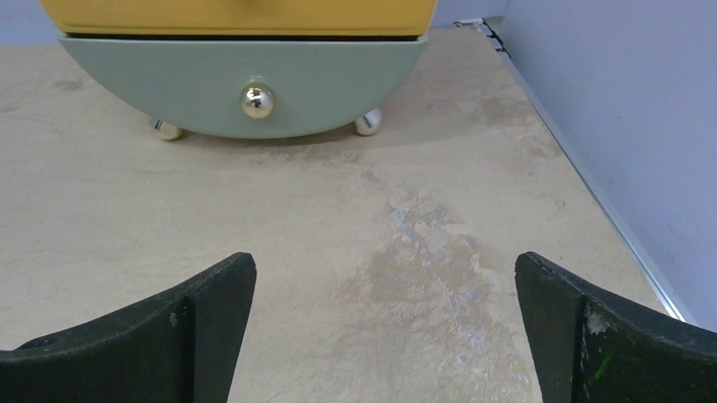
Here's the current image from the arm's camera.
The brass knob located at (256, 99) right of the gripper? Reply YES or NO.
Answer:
NO
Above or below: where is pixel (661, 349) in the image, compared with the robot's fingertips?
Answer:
below
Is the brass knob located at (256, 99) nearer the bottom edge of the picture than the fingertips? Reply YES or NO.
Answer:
NO
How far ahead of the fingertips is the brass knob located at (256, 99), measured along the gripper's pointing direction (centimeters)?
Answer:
15.0 cm
